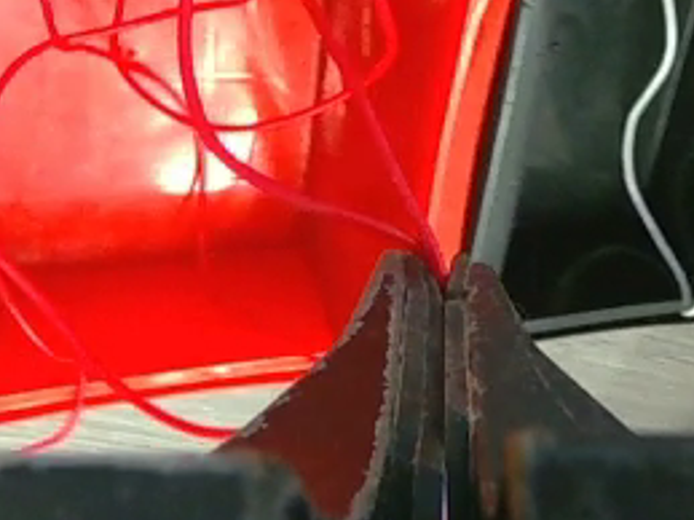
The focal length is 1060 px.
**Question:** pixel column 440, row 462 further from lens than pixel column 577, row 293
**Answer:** no

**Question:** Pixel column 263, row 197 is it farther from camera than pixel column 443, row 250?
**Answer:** yes

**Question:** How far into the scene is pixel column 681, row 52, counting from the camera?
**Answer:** 12 inches

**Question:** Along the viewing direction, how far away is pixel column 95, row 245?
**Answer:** 12 inches

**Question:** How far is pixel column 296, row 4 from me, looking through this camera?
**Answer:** 11 inches

